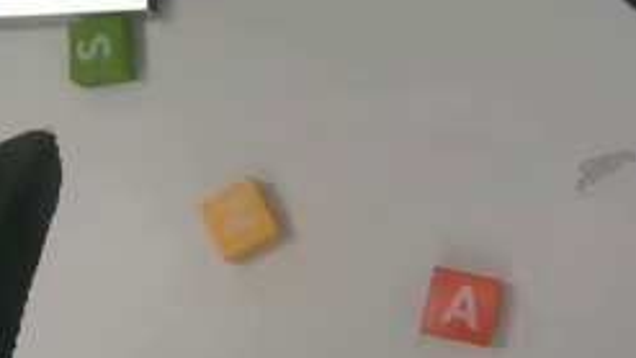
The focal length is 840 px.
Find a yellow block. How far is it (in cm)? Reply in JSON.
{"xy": [240, 220], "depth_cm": 38.8}
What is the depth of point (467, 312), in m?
0.364
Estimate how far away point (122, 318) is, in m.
0.408
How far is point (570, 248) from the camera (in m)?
0.375
